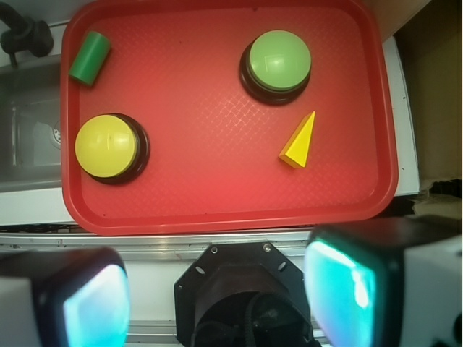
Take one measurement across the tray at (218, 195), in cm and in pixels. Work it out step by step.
Real size ≈ 41.1 cm
Edge pixels: (61, 118), (391, 113)
Apparent size = √((391 − 61)² + (118 − 113)²) = 330 px
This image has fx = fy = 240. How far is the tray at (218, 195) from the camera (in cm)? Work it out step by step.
Distance = focal length × real size ÷ apparent size = 240 × 41.1 ÷ 330 = 29.9 cm
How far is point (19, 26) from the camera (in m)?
0.256
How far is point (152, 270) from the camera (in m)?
0.288
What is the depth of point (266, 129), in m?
0.296
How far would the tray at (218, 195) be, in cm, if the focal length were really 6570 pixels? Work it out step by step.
Distance = focal length × real size ÷ apparent size = 6570 × 41.1 ÷ 330 = 818.3 cm
